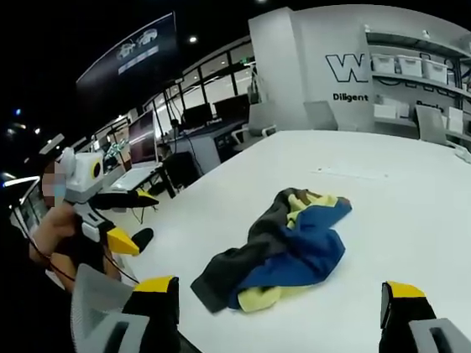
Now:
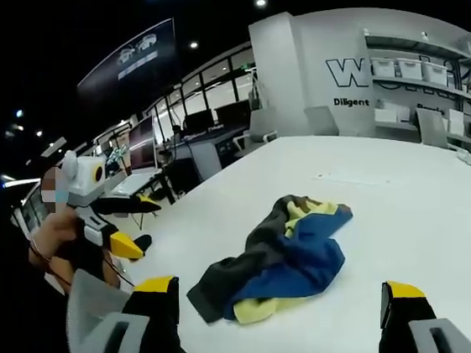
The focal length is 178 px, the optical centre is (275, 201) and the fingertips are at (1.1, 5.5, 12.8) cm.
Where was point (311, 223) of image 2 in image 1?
[312, 215]
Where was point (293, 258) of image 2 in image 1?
[295, 248]
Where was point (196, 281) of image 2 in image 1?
[199, 272]
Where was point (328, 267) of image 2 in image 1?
[329, 256]
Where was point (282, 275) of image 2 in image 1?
[285, 264]
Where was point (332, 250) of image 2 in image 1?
[333, 240]
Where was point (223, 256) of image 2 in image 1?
[226, 247]
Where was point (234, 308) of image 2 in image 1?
[239, 297]
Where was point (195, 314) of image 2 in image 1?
[199, 304]
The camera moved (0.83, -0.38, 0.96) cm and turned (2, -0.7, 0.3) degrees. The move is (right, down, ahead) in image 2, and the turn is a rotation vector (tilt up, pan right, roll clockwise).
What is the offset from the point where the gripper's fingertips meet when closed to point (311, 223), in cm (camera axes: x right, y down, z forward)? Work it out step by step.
Match in image 1: (312, 215)
Lens distortion: small
Without the rotation = (312, 215) rotated by (-2, 0.7, -0.3) degrees = (314, 221)
Shift in x = 314 − 311 = 3 px, too small to triangulate
Depth ≈ 32.5 cm
Right of the camera = (x − centre x) × depth ÷ focal length = (311 − 275) × 32.5 ÷ 178 = 6.6 cm
Down from the camera = (y − centre y) × depth ÷ focal length = (223 − 201) × 32.5 ÷ 178 = 4.0 cm
From the fingertips = (right, down, depth) − fingertips = (6.6, 4.0, 32.5) − (1.1, 5.5, 12.8) = (5.5, -1.5, 19.7) cm
Is that point where the fingertips would close? no
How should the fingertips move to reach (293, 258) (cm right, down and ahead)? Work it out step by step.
Match in image 1: (295, 248)
Lens distortion: small
Without the rotation = (295, 248) rotated by (-2, 0.7, -0.3) degrees = (298, 255)
Shift in x = 298 − 293 = 5 px, too small to triangulate
Depth ≈ 27.6 cm
Right of the camera ≈ 2.8 cm
Down from the camera ≈ 9.2 cm
From the fingertips = (right, down, depth) − fingertips = (2.8, 9.2, 27.6) − (1.1, 5.5, 12.8) = (1.7, 3.7, 14.8) cm
Is that point where the fingertips would close? no
